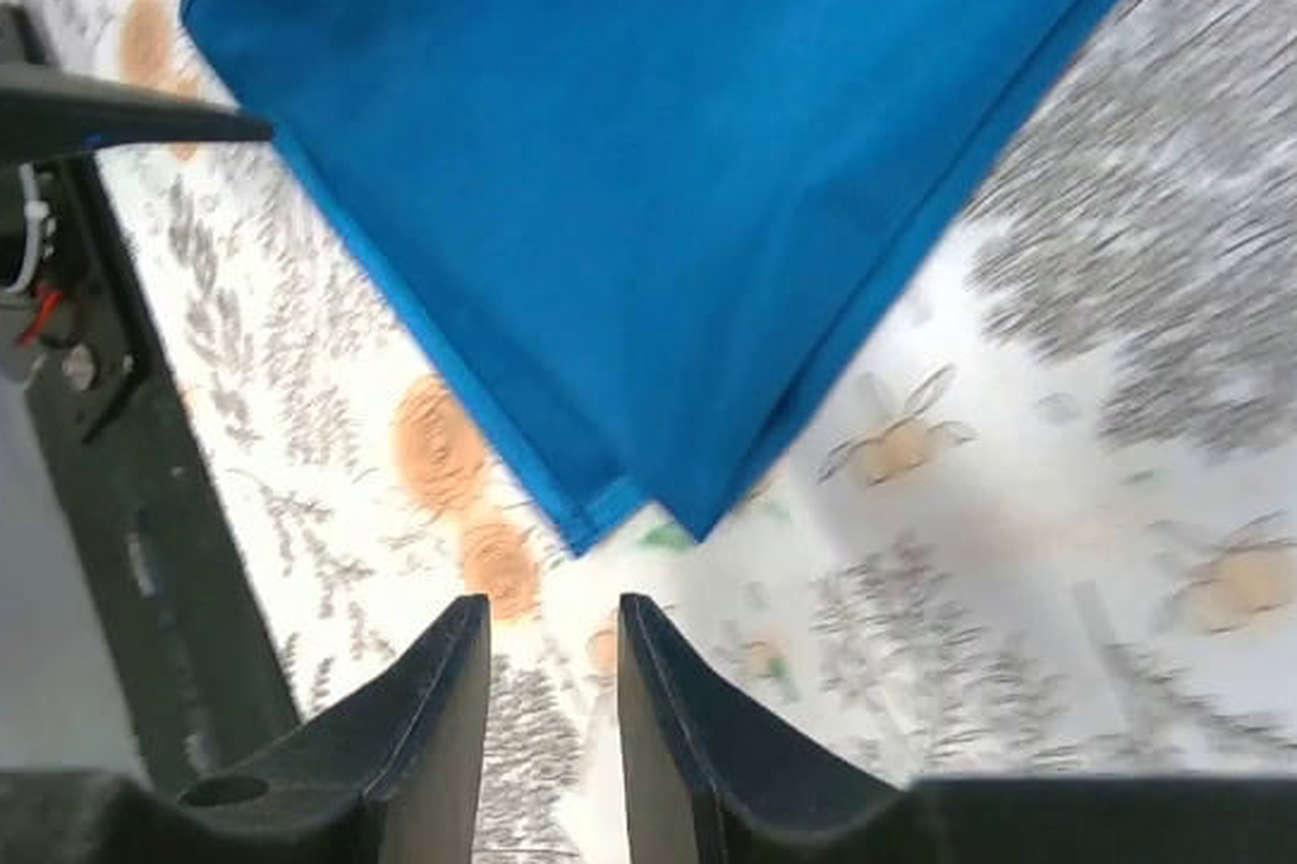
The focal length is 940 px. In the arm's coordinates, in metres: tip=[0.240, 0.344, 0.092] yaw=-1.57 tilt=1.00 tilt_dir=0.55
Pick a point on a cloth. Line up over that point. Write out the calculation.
Cloth: pixel (642, 156)
Where the gripper would land: (773, 564)
Offset right in the image ≈ -0.031 m
Offset up in the image ≈ 0.092 m
Image right, in the arm's axes = (cos(yaw), sin(yaw)) = (cos(-1.57), sin(-1.57)) = (0.001, -1.000)
Image up, in the arm's axes = (-sin(yaw), cos(yaw)) = (1.000, 0.001)
Move = offset right · image right + offset up · image up = -0.031 · (0.001, -1.000) + 0.092 · (1.000, 0.001) = (0.092, 0.031) m
Goal = tip + move = (0.240, 0.344) + (0.092, 0.031) = (0.332, 0.375) m
Distance to move = √(0.092² + 0.031²) = 0.097 m
Lined up to begin with (within 0.02 m)? 0.097 ≥ 0.02, so no
